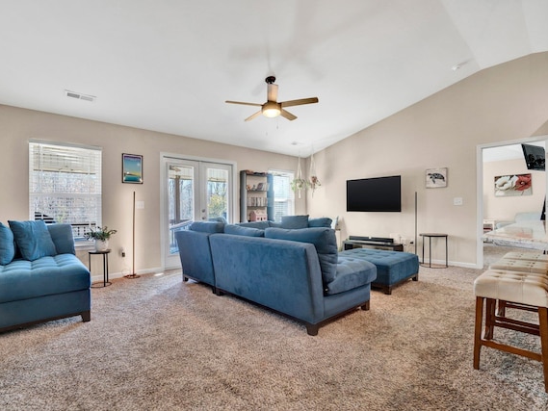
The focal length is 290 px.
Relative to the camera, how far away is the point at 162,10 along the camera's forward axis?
2.55 m

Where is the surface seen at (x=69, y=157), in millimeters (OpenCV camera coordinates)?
(-2943, -693, 3996)

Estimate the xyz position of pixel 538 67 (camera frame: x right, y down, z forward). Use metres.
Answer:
(3.90, -2.03, 4.45)

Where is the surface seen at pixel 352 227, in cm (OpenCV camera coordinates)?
(177, 50, 661)

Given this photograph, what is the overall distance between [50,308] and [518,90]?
265 inches

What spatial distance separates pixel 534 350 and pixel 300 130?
4629 millimetres

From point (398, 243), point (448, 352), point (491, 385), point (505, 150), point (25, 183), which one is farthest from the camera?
point (505, 150)

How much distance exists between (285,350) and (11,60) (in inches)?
151

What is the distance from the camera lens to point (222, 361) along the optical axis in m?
2.02

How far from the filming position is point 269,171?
22.1 ft

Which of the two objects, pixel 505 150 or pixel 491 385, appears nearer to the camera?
pixel 491 385

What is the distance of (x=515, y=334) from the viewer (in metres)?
2.49

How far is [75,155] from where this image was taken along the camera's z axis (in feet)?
13.3

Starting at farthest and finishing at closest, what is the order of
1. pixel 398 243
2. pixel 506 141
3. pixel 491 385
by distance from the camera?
pixel 398 243 > pixel 506 141 > pixel 491 385

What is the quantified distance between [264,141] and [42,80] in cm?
376

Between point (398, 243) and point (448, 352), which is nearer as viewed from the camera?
point (448, 352)

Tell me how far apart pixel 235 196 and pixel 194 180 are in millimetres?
966

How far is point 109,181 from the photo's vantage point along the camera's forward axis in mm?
4310

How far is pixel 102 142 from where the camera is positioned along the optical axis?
4.26 m

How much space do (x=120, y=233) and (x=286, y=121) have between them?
3424mm

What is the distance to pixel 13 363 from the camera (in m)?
1.95

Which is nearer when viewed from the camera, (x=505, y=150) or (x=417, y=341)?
(x=417, y=341)

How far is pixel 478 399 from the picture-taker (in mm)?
1666
